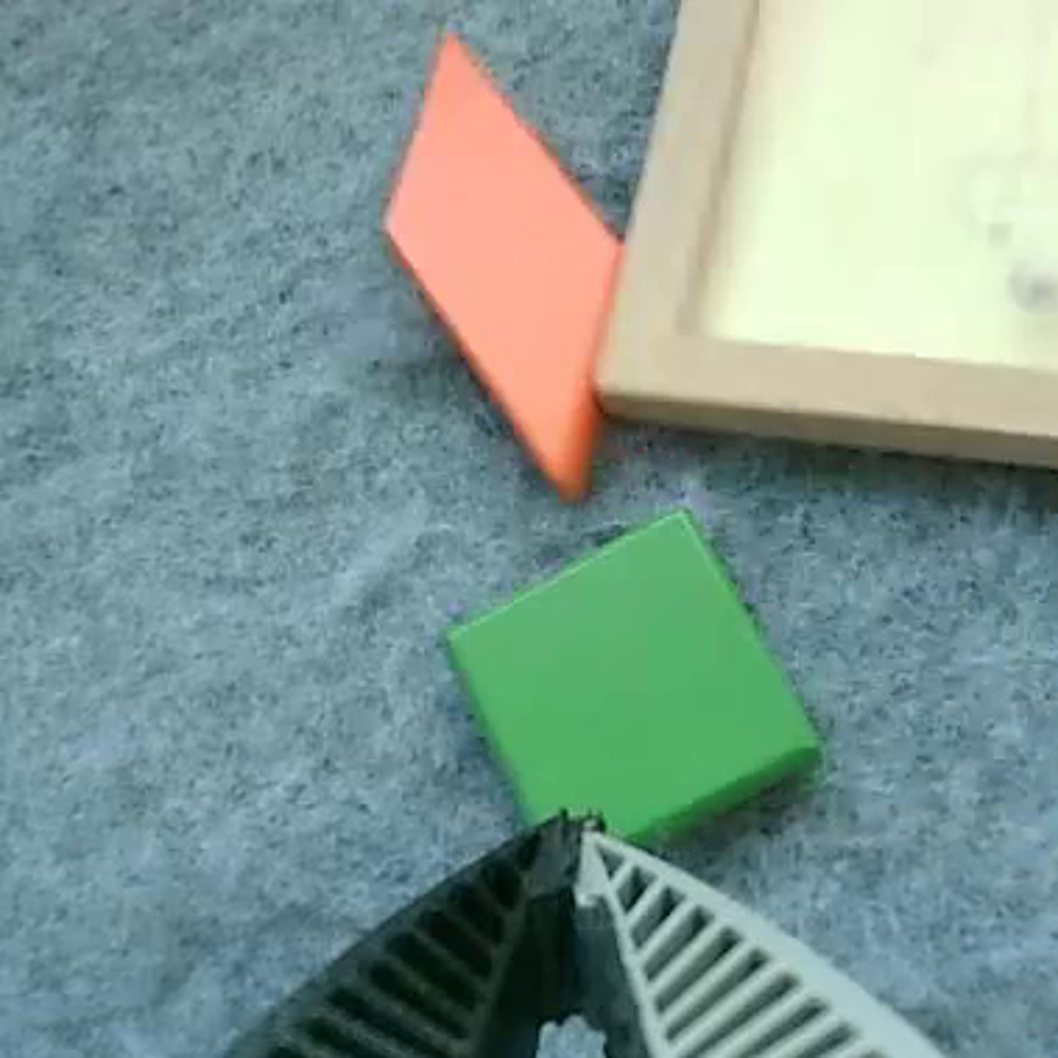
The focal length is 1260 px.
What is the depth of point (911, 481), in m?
0.162
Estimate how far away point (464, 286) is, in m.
0.171
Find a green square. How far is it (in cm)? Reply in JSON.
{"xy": [635, 679], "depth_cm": 15.1}
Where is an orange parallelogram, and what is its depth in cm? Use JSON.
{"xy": [503, 258], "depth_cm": 17.1}
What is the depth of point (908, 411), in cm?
15.6
